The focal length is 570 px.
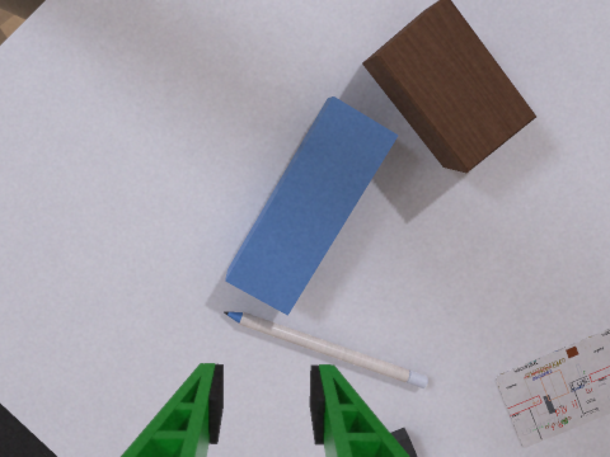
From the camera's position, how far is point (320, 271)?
340mm

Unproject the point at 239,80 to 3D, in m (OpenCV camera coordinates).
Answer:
(-0.037, -0.083, 0.315)

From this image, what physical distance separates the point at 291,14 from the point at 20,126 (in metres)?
0.164

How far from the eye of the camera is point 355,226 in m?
0.336

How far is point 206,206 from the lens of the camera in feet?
1.071

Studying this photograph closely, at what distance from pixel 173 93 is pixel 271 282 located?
4.70 inches

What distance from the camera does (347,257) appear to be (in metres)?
0.339

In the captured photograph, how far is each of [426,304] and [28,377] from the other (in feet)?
0.813

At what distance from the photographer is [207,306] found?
0.338m

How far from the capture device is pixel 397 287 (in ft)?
1.134

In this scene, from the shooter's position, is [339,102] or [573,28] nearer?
[339,102]

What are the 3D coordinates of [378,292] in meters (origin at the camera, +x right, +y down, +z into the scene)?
(0.044, 0.039, 0.345)

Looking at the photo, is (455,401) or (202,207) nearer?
(202,207)

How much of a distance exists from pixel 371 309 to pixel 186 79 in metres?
0.174

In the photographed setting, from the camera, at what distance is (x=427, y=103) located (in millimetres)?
286

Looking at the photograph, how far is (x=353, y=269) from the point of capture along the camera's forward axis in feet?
1.119
